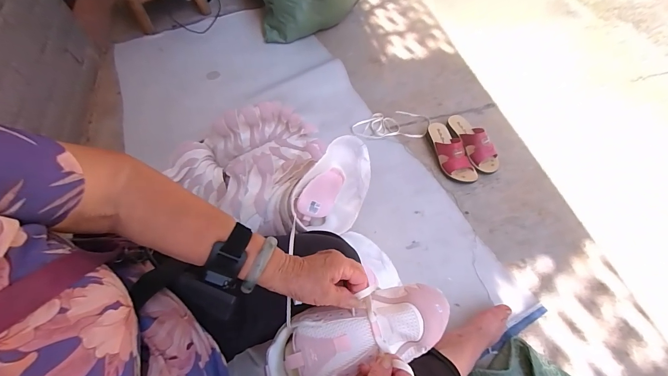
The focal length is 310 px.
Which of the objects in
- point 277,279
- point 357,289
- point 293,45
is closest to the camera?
point 277,279

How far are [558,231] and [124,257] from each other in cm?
98.6

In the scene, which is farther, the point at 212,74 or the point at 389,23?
the point at 389,23

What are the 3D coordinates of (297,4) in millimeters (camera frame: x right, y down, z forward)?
(-133, -669, 1129)

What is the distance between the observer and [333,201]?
2.082ft

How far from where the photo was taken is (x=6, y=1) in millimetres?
812

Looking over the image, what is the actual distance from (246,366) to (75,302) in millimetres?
547

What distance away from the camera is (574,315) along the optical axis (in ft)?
2.423

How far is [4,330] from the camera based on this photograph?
0.175 metres

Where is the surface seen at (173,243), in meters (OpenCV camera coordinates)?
(-0.162, 0.056, 0.312)

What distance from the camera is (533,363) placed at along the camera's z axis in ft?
2.196

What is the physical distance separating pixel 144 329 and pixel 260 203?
0.296m

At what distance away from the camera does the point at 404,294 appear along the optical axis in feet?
1.359

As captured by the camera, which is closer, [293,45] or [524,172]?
[524,172]

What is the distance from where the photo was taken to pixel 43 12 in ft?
3.051

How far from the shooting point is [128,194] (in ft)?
0.962

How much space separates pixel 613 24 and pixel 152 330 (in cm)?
193.1

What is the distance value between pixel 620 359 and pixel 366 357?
705 millimetres

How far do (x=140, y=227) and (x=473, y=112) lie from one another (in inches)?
42.26

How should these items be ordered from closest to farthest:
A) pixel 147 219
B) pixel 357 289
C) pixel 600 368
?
pixel 147 219 < pixel 357 289 < pixel 600 368

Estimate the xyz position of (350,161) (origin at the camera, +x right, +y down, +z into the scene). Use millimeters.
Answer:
(32, -51, 587)

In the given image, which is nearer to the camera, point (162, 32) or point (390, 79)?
point (390, 79)

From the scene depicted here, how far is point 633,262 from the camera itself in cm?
128.4
